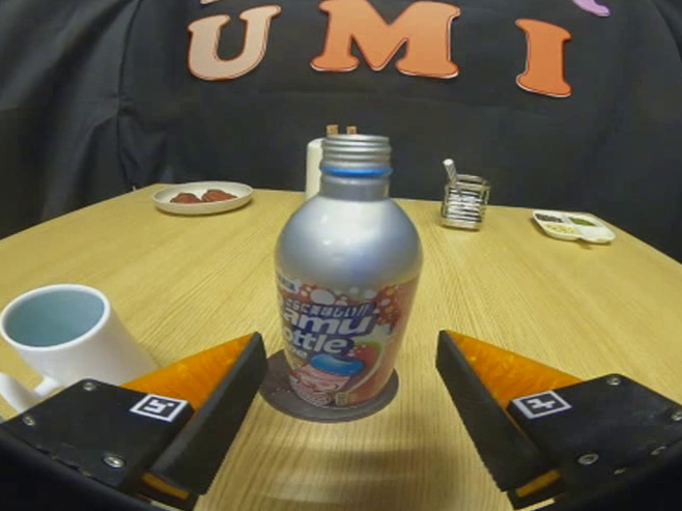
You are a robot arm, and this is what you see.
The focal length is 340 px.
The width across the silver bottle works out to 6.6 centimeters.
Of the silver bottle and the wooden table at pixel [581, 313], the one with the larger depth is the wooden table.
The small white dish at pixel [573, 225] and the silver bottle at pixel [346, 277] sit about 60.7 centimeters from each other.
The range from the camera to the dark round coaster is 19.7 centimeters.
